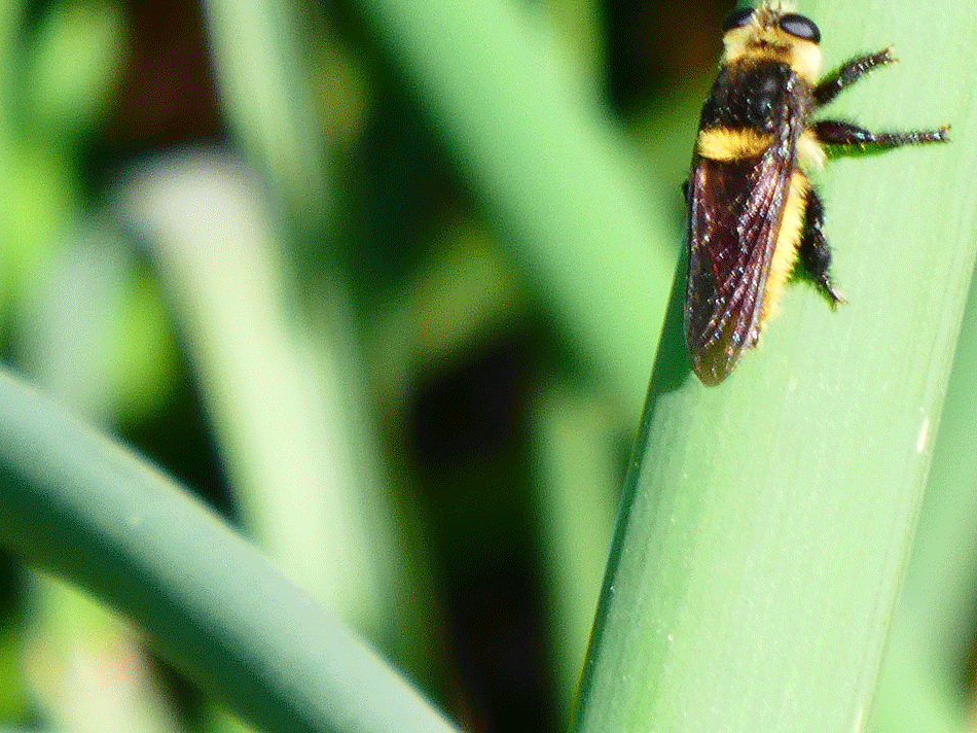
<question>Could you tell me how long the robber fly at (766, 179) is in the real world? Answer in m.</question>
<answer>0.018</answer>
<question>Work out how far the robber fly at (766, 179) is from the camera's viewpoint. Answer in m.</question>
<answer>0.095</answer>
